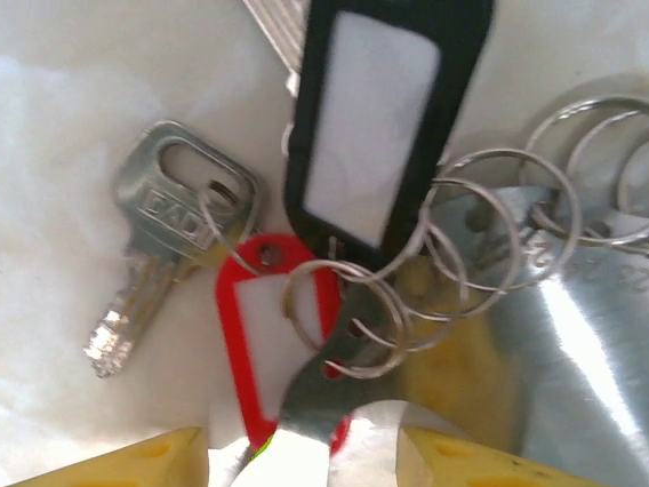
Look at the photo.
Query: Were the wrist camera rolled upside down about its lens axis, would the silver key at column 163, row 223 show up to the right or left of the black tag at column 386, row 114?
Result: Right.
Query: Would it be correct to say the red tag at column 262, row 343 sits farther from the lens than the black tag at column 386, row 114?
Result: Yes.
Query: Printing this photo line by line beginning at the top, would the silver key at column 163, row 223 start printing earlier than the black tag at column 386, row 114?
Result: No.
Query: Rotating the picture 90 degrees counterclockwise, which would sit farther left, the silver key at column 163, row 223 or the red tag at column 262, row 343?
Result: The silver key.
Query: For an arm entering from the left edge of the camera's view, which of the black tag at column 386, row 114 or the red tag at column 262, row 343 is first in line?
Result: The red tag.
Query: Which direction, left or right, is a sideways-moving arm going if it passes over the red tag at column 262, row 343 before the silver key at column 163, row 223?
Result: Left.
